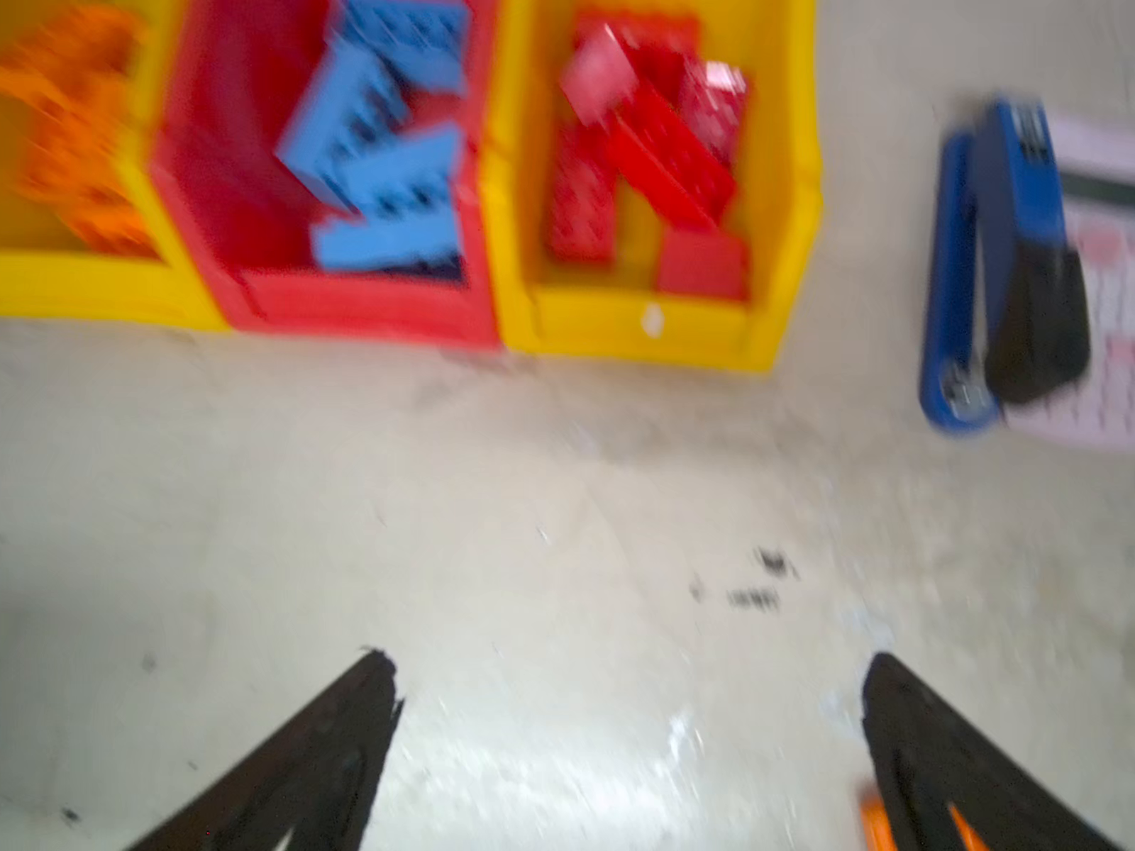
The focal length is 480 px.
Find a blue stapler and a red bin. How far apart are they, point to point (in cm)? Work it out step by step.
Blue stapler: pixel (999, 205), depth ≈ 21.7 cm
Red bin: pixel (251, 48), depth ≈ 20.1 cm
Difference across the image ≈ 33.1 cm
Depth difference = 21.7 - 20.1 = 1.6 cm
Straight-line distance = √(difference across the image² + depth difference²) = √(33.1² + 1.6²) = 33.1 cm
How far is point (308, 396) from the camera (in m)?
0.240
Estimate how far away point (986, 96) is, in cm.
26.8
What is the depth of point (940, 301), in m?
0.242
